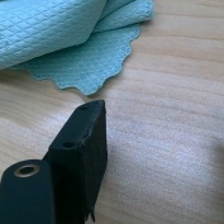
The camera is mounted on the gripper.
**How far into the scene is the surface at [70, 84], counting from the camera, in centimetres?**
Approximately 12.8cm.

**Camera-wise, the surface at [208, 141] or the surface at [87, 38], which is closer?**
The surface at [208, 141] is closest.

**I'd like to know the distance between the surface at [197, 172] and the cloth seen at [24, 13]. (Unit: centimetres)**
9.4cm or so.

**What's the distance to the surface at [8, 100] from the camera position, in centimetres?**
Its depth is about 12.7cm.

